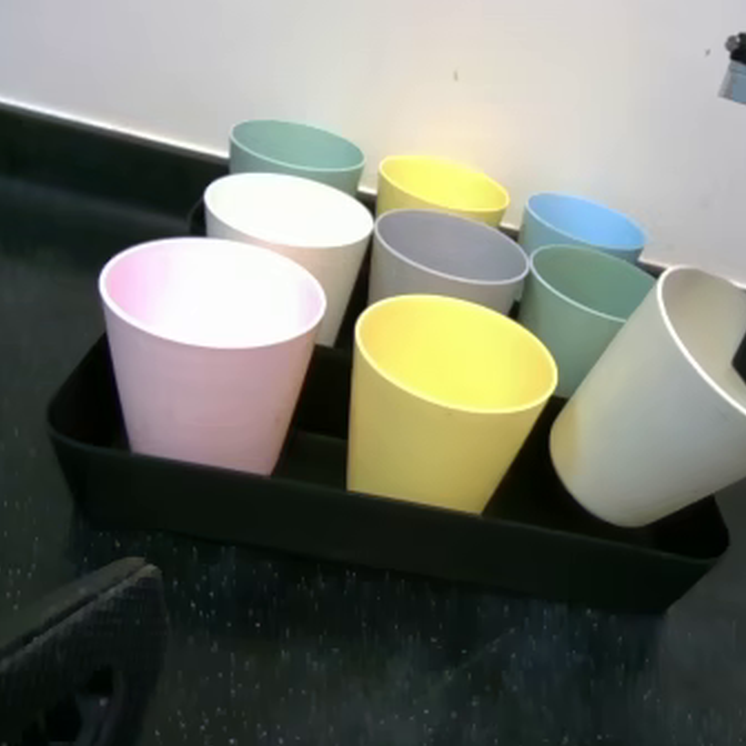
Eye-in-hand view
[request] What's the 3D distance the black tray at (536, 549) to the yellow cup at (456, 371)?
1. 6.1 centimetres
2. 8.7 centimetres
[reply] 2.
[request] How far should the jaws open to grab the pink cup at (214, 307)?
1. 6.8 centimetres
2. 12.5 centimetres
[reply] 1.
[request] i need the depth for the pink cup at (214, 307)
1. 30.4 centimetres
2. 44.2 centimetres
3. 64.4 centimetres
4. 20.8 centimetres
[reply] 1.
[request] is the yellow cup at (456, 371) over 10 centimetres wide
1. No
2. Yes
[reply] 1.
